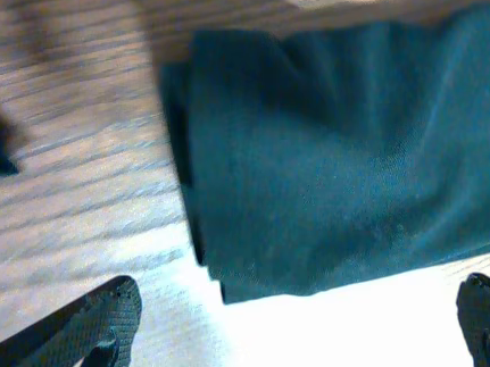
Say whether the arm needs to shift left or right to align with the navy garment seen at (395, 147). right
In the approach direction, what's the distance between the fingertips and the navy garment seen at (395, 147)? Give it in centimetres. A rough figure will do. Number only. 10
